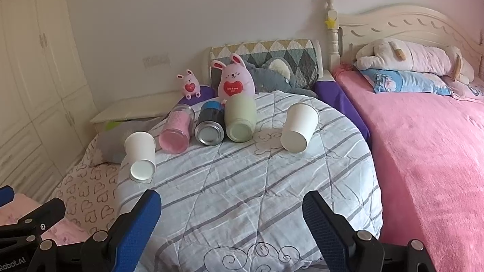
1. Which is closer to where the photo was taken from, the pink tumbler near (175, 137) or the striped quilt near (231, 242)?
The striped quilt
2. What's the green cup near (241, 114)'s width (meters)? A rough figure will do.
0.07 m
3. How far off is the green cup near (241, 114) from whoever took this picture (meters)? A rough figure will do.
0.45 m
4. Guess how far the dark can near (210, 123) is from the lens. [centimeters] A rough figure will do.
45 cm
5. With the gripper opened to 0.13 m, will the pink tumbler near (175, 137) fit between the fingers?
Yes
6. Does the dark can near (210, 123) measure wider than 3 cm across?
Yes
